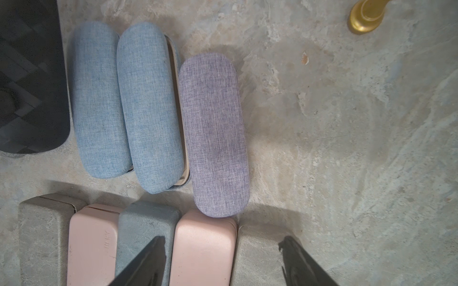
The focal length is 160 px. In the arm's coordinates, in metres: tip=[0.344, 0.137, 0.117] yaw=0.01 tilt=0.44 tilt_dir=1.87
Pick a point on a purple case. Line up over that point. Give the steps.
Purple case: at (213, 136)
Spot straight below the gripper: (232, 200)
Error right in the image ≈ -0.019 m
Error up in the image ≈ 0.061 m
Image right, in the arm's axes = (cos(yaw), sin(yaw)) = (cos(0.01), sin(0.01)) = (1.000, 0.010)
Image up, in the arm's axes = (-sin(yaw), cos(yaw)) = (-0.010, 1.000)
Move = error right * image right + error up * image up = -0.019 * (1.000, 0.010) + 0.061 * (-0.010, 1.000) = (-0.020, 0.061) m
Goal = tip + move = (0.344, 0.137) + (-0.020, 0.061) = (0.324, 0.198) m
Distance to move = sqrt((-0.020)^2 + 0.061^2) = 0.064 m
Lined up before the move (within 0.02 m)? 0.064 >= 0.02, so no
